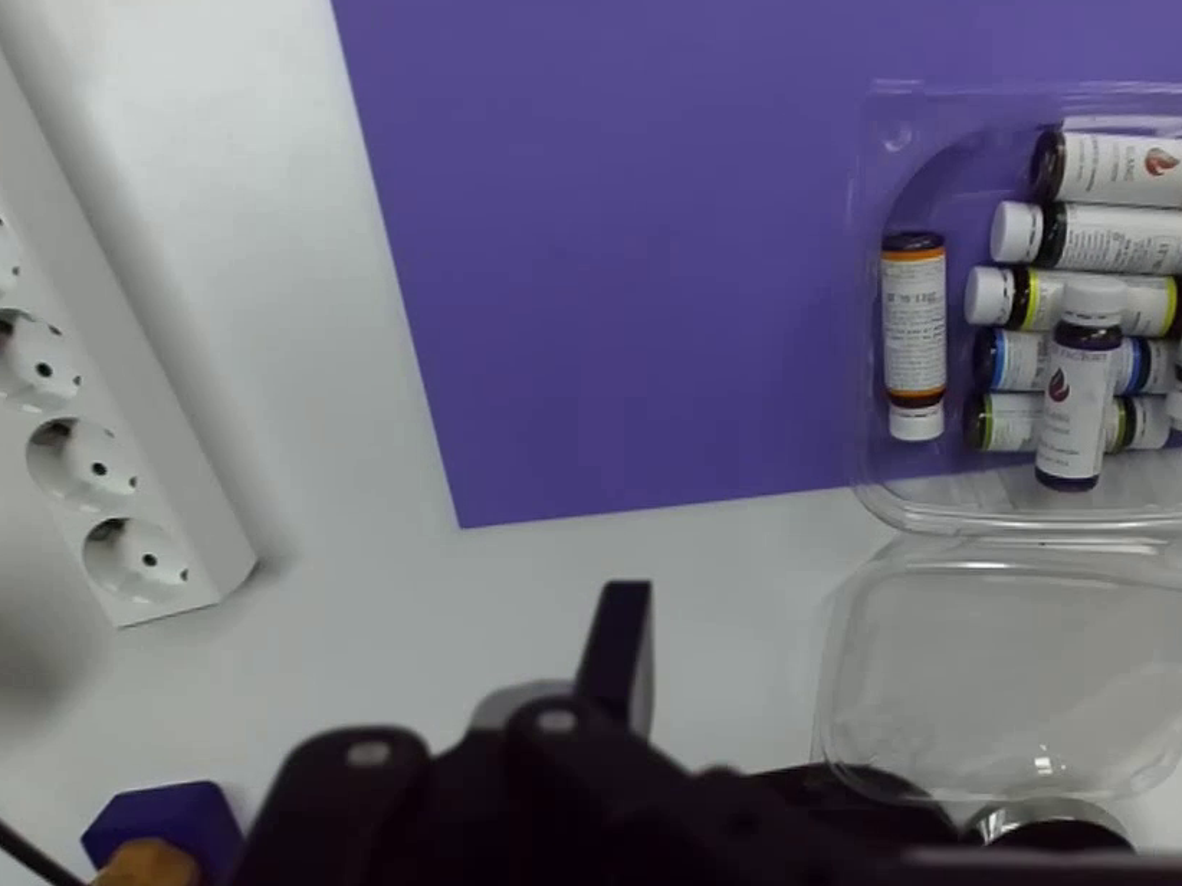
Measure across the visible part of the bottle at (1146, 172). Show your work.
Actual span ≈ 2.3 cm
Edge pixels: (1146, 206), (1148, 137)
Apparent span = √((1148 - 1146)² + (206 - 137)²) = 69 px
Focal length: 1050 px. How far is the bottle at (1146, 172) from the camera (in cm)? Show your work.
Distance = focal length · actual span / apparent span = 1050 · 2.3 / 69 = 35.0 cm
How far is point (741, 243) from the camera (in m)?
0.411
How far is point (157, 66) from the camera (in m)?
0.377
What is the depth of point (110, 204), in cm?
39.6
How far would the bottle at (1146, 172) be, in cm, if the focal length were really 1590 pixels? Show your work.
Distance = focal length · actual span / apparent span = 1590 · 2.3 / 69 = 53.0 cm
